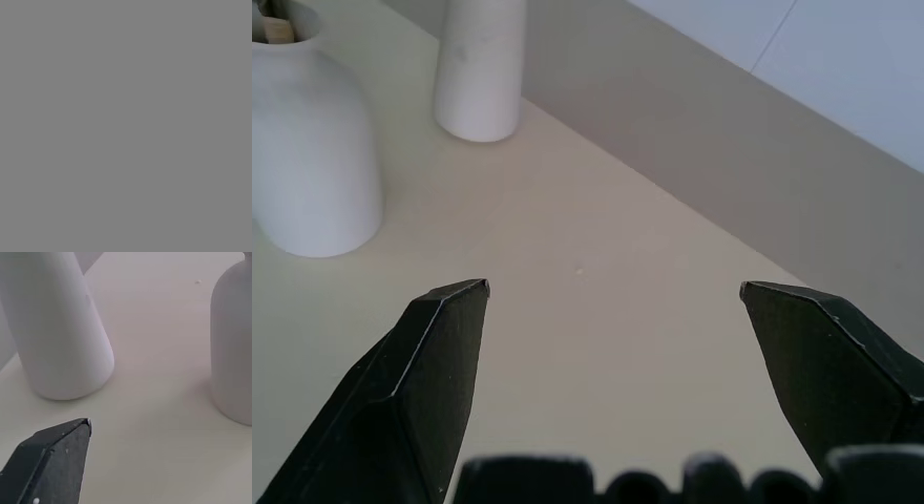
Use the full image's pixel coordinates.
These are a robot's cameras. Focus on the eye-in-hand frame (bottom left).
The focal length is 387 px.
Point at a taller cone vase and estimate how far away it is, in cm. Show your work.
Location: (50, 306)
Opposite edges: (6, 321), (88, 293)
Span in pixels = √((88 - 6)² + (321 - 293)²) = 87 px
Real span ≈ 6.6 cm
Distance from the camera = focal length × real span / span in pixels = 387 × 6.6 / 87 = 29.4 cm
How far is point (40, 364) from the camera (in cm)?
31.4
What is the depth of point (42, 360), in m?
0.310
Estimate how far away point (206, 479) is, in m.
0.280
